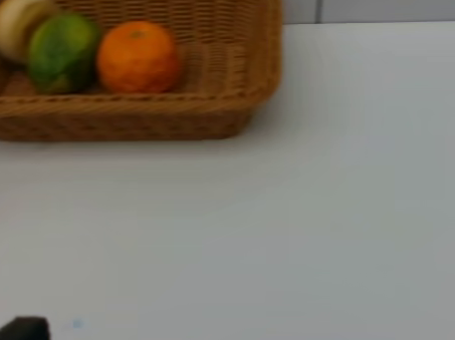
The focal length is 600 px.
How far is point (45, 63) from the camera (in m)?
0.540
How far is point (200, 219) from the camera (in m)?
0.487
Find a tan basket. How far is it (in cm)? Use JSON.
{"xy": [224, 22], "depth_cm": 62.2}
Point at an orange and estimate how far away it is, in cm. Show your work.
Position in the image: (138, 60)
Opposite edges: (97, 57), (178, 57)
Span in pixels = 178 - 97 = 81 px
Actual span ≈ 7.1 cm
Depth = focal length * actual span / span in pixels = 600 * 7.1 / 81 = 52.6 cm
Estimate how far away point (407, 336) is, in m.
0.411
